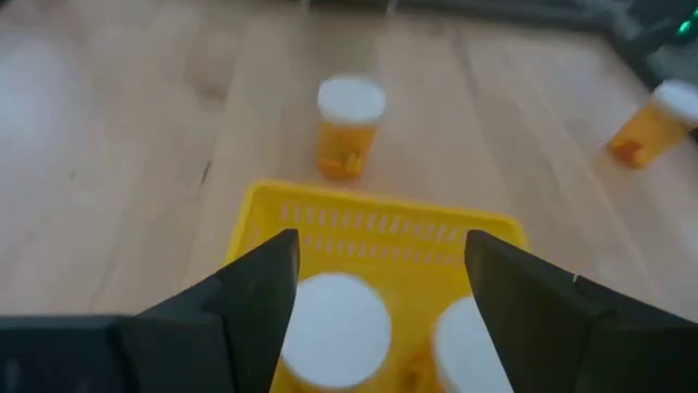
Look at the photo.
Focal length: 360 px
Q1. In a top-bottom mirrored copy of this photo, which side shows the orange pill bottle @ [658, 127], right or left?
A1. Right.

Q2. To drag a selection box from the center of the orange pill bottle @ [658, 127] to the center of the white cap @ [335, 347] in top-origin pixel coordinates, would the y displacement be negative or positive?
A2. Positive.

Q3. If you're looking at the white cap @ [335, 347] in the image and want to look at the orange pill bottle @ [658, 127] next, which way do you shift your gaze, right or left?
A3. Right.

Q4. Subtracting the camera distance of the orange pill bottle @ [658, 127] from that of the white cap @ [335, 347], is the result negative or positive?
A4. Negative.

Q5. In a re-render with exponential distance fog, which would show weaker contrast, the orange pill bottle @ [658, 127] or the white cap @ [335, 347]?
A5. The orange pill bottle.

